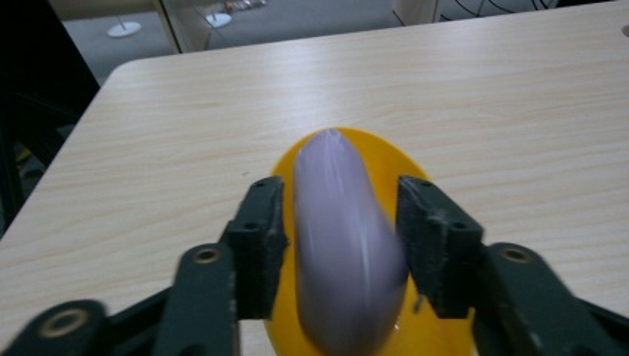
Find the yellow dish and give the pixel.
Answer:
(386, 159)

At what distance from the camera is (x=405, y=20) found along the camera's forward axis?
79.17 inches

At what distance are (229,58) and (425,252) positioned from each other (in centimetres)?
33.9

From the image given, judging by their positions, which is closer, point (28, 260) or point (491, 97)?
point (28, 260)

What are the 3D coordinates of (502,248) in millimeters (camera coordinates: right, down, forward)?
(40, 15, 69)

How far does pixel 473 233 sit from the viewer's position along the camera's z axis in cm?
7.1

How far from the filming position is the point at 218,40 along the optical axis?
209.3cm

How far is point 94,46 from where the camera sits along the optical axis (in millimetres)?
2178

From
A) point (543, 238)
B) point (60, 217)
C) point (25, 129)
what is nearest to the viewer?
point (543, 238)

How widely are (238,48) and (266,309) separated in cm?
35.7

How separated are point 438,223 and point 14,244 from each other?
0.828ft

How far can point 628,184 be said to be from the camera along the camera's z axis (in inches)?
8.04

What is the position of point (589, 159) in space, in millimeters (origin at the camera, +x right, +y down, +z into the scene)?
(190, -13, 221)

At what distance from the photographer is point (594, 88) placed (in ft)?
0.919

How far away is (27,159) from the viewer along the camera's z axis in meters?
1.218

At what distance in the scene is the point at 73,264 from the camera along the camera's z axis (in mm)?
187

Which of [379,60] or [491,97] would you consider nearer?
[491,97]

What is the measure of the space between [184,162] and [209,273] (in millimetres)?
198
